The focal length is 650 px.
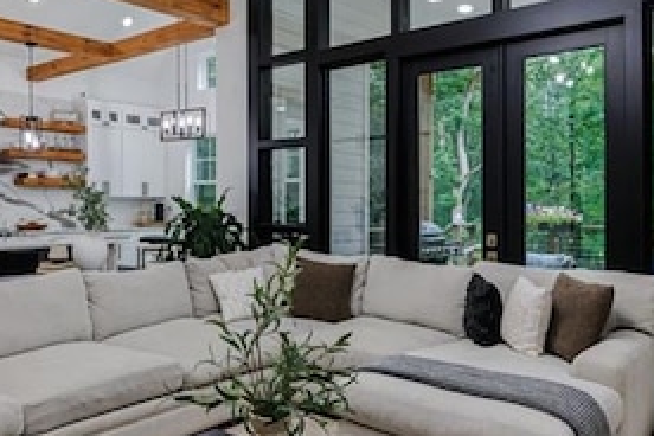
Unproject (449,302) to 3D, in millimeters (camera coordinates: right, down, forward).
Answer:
(713, 505, 4059)

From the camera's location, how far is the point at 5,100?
8113 mm

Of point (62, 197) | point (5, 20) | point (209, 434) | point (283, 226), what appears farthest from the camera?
point (62, 197)

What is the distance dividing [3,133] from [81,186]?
1250 mm

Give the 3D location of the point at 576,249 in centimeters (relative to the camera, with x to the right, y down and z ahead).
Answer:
(154, 20, 430)

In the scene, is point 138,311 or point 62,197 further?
point 62,197

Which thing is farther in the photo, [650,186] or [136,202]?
[136,202]

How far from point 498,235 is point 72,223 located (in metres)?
6.34

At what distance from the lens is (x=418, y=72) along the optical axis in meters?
4.97

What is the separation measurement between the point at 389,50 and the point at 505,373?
279 centimetres

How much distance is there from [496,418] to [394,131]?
2817 millimetres

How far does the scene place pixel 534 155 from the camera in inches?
175

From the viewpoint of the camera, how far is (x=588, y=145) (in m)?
4.23

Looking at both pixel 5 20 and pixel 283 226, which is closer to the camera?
pixel 283 226

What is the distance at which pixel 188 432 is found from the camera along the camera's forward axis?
11.0 feet

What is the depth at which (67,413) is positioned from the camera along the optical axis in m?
2.74

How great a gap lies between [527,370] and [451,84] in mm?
2338

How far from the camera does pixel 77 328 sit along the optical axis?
359cm

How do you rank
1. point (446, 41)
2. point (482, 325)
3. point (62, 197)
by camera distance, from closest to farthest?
point (482, 325) < point (446, 41) < point (62, 197)

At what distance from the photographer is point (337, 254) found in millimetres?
5439

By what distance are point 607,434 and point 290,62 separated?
3.94 m

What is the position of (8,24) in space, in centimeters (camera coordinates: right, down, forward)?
(-364, -220, 699)

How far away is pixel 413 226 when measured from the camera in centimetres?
503
